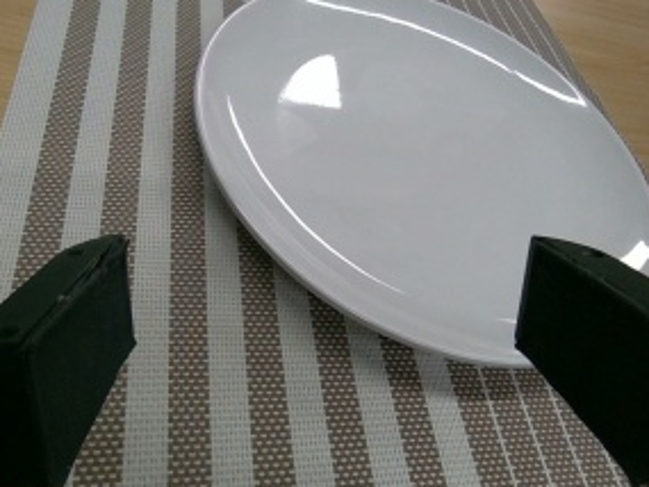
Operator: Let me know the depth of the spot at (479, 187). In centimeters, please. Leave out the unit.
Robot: 22.3
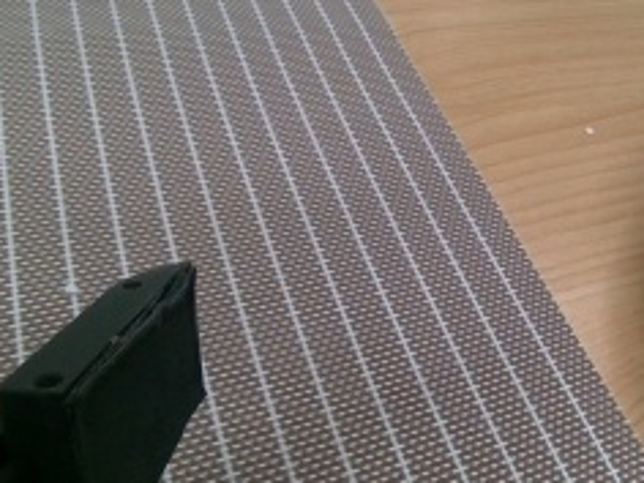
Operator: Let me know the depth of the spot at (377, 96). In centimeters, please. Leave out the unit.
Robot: 21.2
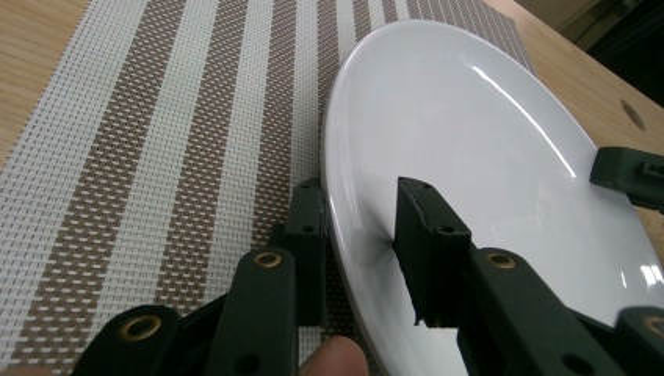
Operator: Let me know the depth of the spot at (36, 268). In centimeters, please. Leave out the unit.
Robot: 7.2
